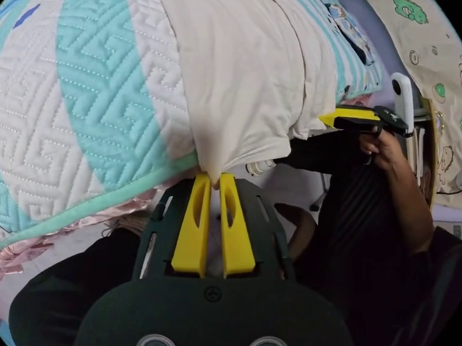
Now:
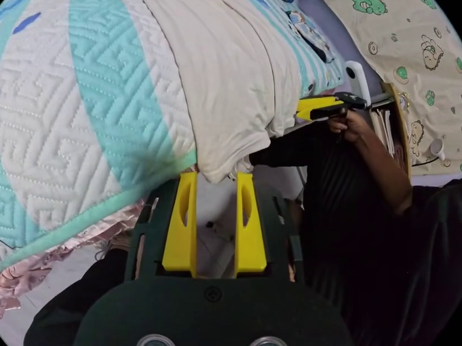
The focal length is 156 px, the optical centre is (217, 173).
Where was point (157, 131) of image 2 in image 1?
[147, 130]
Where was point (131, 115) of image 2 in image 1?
[115, 112]
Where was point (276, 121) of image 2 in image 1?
[302, 121]
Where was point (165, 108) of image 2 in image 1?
[157, 104]
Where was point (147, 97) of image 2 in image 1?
[137, 91]
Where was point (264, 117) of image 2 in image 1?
[287, 119]
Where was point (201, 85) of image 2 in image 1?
[207, 75]
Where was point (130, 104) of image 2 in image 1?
[115, 99]
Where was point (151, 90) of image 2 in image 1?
[142, 82]
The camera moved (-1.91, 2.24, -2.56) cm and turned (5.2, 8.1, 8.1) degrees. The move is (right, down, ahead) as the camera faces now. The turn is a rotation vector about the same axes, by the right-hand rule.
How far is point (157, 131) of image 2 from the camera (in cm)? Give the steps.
Match in image 1: (147, 130)
Lens distortion: too large to triangulate
Depth ≈ 12.6 cm
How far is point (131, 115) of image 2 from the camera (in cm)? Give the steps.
Match in image 1: (115, 112)
Lens distortion: too large to triangulate
Depth ≈ 10.7 cm
